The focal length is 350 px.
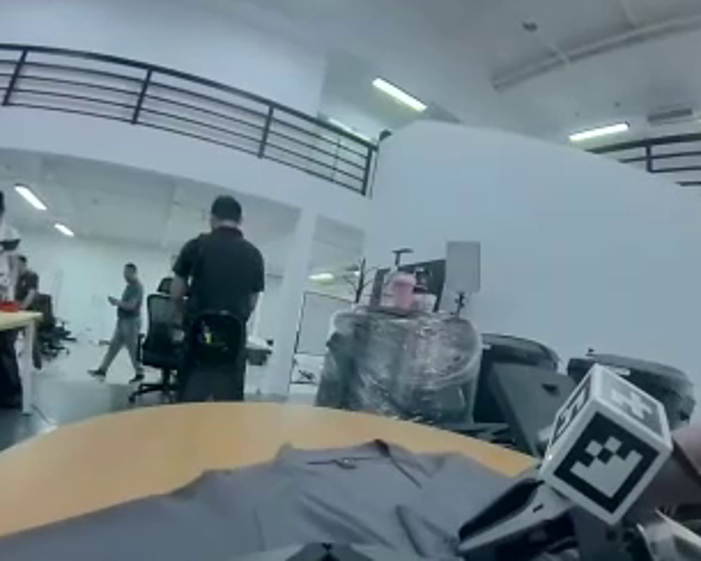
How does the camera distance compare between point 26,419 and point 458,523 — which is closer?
point 458,523

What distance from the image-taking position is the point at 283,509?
28.6 cm

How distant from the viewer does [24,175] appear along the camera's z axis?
3.46 m

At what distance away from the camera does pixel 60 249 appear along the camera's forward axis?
5.93m

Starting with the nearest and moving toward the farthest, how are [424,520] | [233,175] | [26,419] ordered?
[424,520] → [26,419] → [233,175]

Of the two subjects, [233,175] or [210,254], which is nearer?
[210,254]

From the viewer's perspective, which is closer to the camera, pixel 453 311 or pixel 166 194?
pixel 453 311

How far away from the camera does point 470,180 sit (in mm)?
3396

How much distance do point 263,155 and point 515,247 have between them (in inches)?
120.47

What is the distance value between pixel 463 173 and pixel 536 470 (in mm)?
3580

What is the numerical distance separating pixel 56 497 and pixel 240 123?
459.4cm

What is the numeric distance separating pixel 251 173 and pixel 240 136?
1.700ft

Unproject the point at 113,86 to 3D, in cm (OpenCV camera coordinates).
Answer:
(-255.9, -235.4, 338.4)

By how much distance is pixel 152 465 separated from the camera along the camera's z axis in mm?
328

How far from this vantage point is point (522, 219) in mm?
2820

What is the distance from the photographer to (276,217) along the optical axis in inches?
184.86

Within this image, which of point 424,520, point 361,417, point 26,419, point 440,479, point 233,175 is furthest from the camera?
point 233,175

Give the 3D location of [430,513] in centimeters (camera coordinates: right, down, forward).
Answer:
(10.1, 26.6, 34.0)

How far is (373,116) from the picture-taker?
21.560 ft

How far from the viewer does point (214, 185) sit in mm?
3837

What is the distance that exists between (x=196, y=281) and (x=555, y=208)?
260.3cm

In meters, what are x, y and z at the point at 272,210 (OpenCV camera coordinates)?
(-0.987, -0.923, 4.497)

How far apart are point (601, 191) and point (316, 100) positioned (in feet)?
12.53
